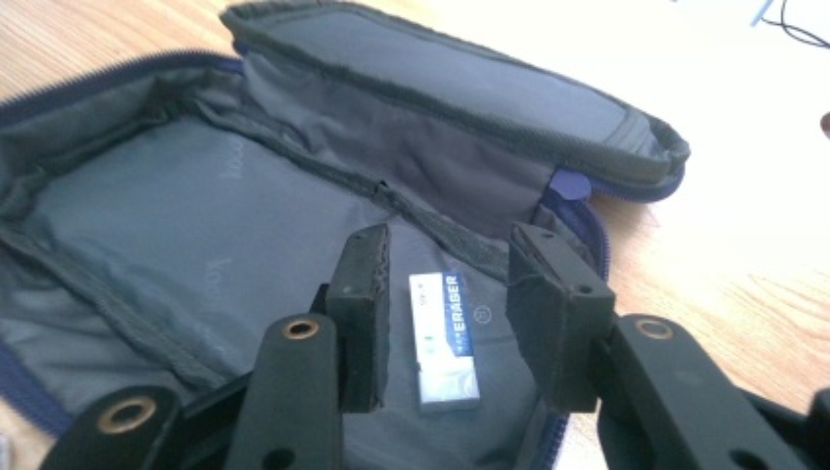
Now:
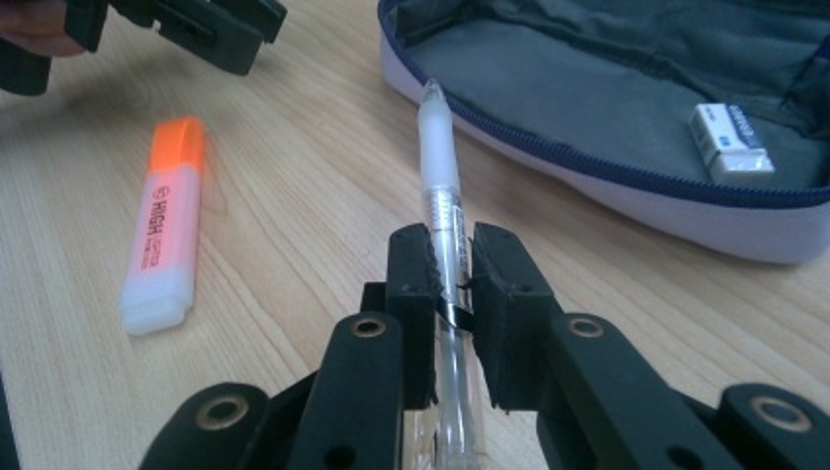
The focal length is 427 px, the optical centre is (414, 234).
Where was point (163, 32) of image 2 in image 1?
moved
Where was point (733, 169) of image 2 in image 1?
[431, 399]
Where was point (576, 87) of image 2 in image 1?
[281, 234]
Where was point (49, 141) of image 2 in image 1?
out of view
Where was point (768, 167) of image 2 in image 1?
[473, 391]
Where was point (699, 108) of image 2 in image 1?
[411, 282]
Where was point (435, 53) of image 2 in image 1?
[94, 187]
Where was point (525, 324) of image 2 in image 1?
on the gripper
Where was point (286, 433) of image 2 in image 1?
on the gripper
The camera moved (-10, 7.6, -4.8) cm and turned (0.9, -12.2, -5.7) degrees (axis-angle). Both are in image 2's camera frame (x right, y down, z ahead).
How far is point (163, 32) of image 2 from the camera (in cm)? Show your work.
In image 1: it moved, so can't triangulate
Estimated depth ≈ 19.2 cm
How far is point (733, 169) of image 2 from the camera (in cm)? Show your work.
In image 1: (431, 399)
Lens distortion: small
Without the rotation = (431, 399) rotated by (-0.9, 12.2, 5.7) degrees = (507, 417)
Disparity in y = 417 − 169 = 248 px
Pixels from centre = 417 − 234 = 183 px
Depth = (focal length × move down − pixels from centre × move ahead) ÷ disparity = (427 × 7.6 − 183 × (-4.8)) ÷ 248 = (3245.2 − (-878.4)) ÷ 248 = 4123.6 ÷ 248 = 16.6 cm
